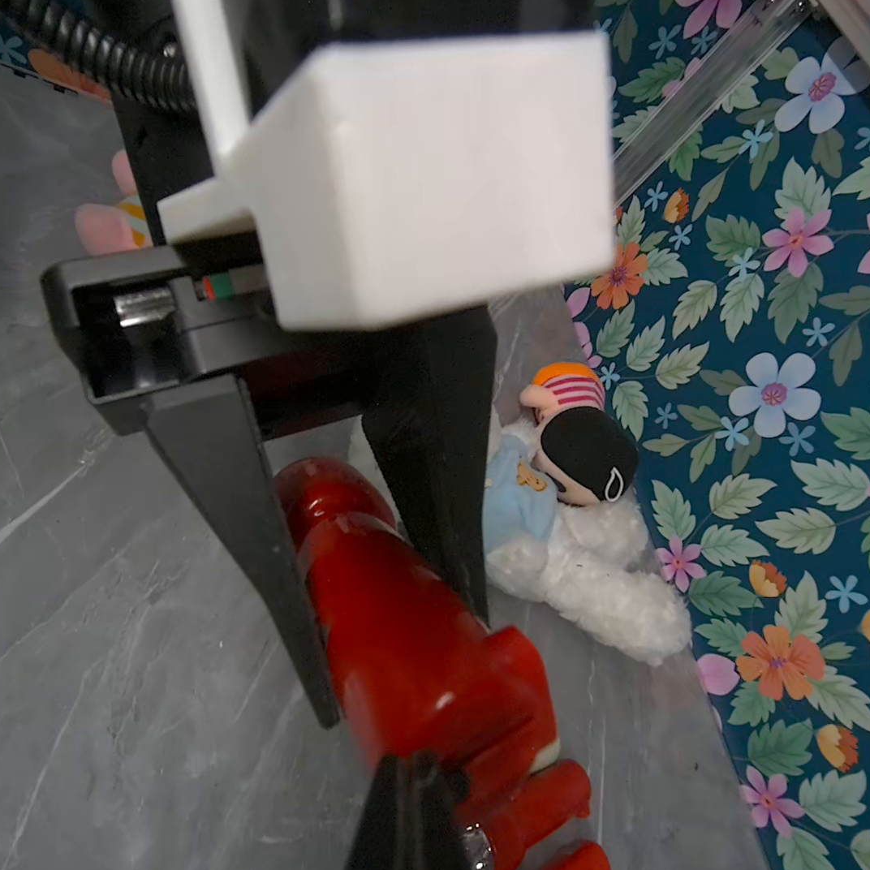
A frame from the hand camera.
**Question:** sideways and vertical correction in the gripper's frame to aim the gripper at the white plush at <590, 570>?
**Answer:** Move 15.6 centimetres right and 17.3 centimetres down.

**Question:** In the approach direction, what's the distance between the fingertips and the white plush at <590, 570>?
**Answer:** Still 29.8 centimetres.

